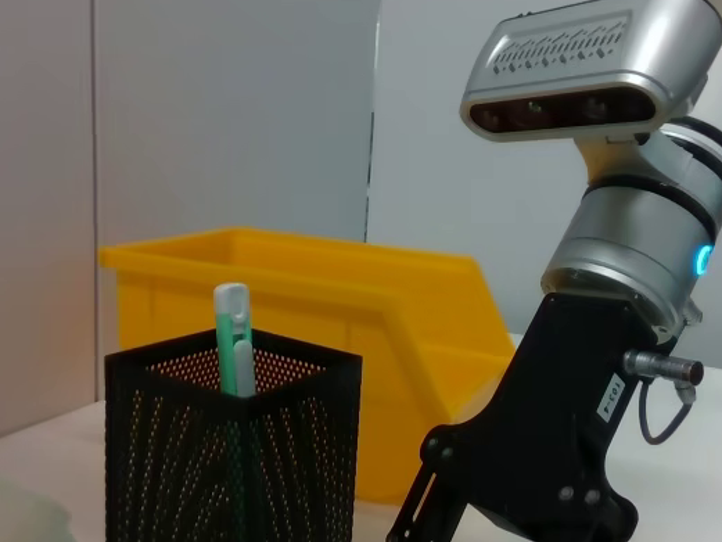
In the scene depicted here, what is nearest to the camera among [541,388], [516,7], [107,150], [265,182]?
[541,388]

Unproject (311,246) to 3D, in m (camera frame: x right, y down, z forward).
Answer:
(-0.034, -0.017, 0.580)

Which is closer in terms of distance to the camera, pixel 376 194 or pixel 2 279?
pixel 2 279

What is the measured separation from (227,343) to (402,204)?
0.588 metres

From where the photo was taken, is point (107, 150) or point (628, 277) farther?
point (107, 150)

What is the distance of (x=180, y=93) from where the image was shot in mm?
626

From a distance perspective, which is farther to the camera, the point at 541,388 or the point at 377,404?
the point at 377,404

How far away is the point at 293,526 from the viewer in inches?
12.58

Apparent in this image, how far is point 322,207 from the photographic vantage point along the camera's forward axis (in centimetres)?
84.1

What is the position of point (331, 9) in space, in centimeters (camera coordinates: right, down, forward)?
(-2.7, -24.7, 80.8)

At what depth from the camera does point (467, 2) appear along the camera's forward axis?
0.878m

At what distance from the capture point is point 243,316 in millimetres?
364

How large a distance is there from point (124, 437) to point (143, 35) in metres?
0.351

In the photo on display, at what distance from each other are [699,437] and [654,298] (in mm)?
333

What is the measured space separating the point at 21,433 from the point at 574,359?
37.5cm

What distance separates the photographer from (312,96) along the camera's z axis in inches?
31.35

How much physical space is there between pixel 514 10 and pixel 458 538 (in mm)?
607

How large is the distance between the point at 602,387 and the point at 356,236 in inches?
25.27

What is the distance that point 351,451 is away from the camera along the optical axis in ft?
1.129

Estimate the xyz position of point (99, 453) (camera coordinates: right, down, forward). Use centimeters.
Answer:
(-15.5, 10.9, 50.3)

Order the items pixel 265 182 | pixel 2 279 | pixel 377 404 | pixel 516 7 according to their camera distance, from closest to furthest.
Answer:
1. pixel 377 404
2. pixel 2 279
3. pixel 265 182
4. pixel 516 7

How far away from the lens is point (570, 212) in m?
0.883

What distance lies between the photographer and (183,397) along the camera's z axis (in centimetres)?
29.8
